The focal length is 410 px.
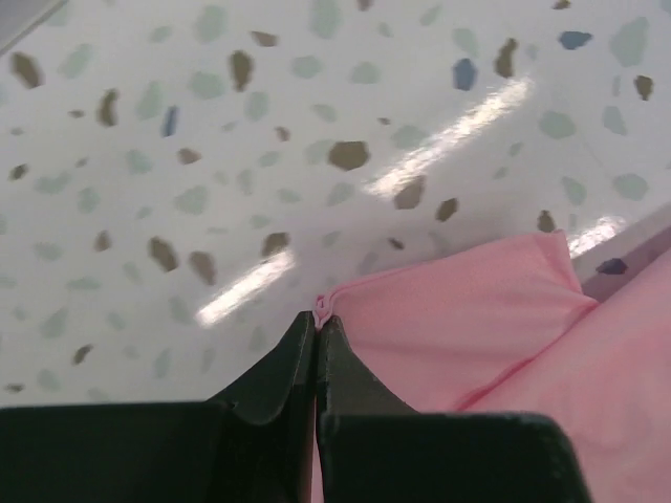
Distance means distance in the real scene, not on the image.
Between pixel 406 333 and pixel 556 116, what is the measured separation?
0.135 m

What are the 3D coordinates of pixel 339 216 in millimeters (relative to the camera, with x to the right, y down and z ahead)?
(-2, -20, 215)

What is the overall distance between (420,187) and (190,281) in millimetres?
133

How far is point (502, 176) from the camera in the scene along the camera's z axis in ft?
0.690

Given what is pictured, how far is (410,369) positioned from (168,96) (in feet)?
0.628

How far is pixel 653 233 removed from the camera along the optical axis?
0.690 feet

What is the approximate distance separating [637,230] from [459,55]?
129 mm

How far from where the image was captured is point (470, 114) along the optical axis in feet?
0.681

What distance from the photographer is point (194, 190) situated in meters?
0.216

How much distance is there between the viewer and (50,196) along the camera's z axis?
0.219 m

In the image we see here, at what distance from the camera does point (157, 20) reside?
0.208 metres

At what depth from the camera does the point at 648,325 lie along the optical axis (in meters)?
0.202

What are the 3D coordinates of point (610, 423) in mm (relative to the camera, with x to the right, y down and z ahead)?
(140, 88, 211)

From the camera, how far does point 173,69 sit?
21.0 cm

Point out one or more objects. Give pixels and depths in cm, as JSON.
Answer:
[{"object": "pink hem", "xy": [472, 325], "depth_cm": 21.1}]
